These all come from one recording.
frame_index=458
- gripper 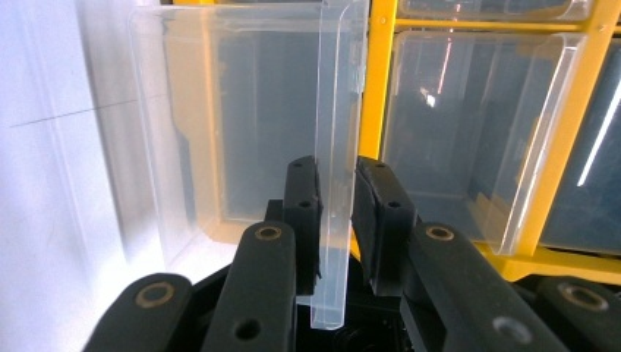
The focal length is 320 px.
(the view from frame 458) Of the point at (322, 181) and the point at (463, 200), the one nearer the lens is the point at (322, 181).
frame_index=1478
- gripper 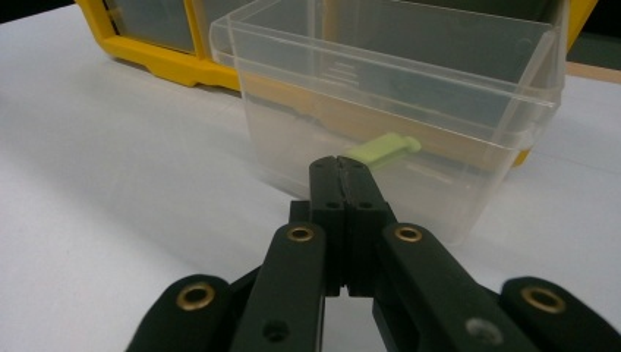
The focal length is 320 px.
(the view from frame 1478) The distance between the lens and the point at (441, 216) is 0.134 m.
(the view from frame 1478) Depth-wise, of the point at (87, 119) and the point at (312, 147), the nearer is the point at (312, 147).
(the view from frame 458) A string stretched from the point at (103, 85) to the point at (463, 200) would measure 0.228 m.
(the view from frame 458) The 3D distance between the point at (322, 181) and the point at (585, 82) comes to 0.144 m.
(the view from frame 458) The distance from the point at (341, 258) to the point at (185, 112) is 0.131 m.
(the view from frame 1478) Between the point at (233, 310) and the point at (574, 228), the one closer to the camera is the point at (233, 310).
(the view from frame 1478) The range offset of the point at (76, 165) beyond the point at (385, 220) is 0.136 m.
